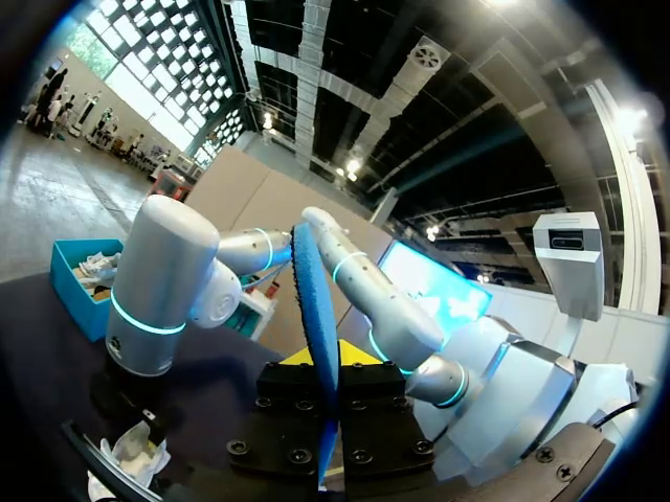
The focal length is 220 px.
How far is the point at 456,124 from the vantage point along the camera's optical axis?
3423 millimetres

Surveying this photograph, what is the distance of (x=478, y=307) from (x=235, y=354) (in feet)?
5.852

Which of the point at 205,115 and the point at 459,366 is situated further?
the point at 205,115

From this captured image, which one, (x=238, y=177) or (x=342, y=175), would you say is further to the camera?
(x=342, y=175)

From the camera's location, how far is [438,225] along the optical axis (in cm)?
696.9

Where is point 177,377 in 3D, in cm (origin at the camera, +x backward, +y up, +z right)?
(-46.2, -35.9, -46.3)

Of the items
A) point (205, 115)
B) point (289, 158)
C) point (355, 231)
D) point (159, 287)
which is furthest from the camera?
point (289, 158)

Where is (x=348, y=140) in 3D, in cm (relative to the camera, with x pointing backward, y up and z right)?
(-602.6, 348.6, 44.3)

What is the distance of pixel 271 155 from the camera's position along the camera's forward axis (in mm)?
7829

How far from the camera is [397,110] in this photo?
3.683 meters

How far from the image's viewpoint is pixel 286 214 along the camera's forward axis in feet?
7.620

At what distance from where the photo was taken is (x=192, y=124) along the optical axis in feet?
17.695

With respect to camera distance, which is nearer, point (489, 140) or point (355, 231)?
point (355, 231)

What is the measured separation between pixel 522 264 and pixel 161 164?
1236.0 cm

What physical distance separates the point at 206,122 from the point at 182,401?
8.514 metres

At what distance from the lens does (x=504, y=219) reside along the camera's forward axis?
461.2cm

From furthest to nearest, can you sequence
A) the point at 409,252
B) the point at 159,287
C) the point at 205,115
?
the point at 205,115
the point at 409,252
the point at 159,287

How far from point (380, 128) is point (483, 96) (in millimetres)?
2565

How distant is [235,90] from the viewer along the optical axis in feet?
18.734

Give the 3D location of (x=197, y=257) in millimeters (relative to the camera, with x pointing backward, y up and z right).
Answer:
(-171, -1, -121)

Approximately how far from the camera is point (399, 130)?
15.087 ft

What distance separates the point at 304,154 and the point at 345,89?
388.6 centimetres

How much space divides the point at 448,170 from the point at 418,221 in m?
2.907
